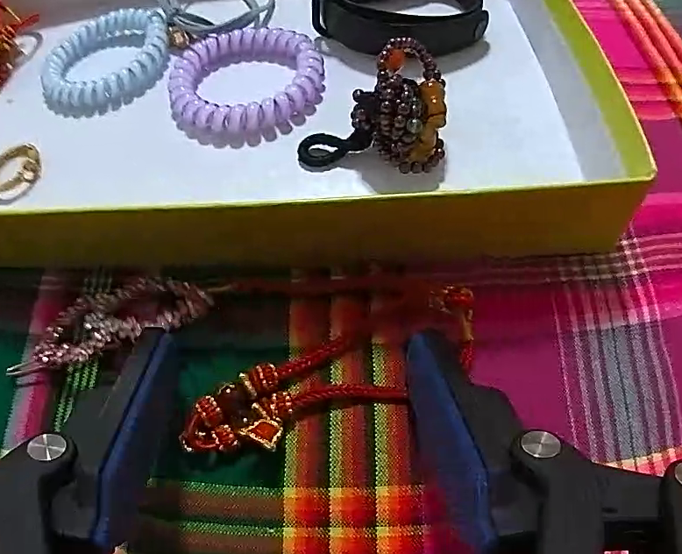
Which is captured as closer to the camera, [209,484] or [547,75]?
[209,484]

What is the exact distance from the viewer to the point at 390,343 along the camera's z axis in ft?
0.438

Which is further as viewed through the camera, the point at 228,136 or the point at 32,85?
the point at 32,85

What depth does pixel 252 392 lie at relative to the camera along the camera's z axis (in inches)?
4.92

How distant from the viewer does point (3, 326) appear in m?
0.138

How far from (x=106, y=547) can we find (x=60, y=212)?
8.2 centimetres

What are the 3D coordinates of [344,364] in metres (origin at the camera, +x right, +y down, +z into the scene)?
(0.001, 0.021, 0.132)

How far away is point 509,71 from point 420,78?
0.113ft

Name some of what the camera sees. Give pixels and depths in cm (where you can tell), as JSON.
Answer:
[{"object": "pink beaded hair clip", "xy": [117, 316], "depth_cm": 13.7}, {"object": "red knotted cord bracelet", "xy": [284, 403]}, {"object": "yellow-rimmed tray", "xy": [205, 228], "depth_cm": 12.3}]

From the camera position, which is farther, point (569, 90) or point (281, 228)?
point (569, 90)

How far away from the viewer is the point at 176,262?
13.9cm

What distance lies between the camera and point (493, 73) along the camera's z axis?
179mm

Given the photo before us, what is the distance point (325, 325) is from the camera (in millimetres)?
137

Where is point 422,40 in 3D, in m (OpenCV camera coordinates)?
(0.030, -0.080, 0.173)

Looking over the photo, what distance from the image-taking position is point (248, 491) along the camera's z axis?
0.385 feet

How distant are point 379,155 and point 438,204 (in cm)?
4.9

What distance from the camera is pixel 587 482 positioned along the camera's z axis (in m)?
0.072

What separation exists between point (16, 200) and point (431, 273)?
5.32 inches
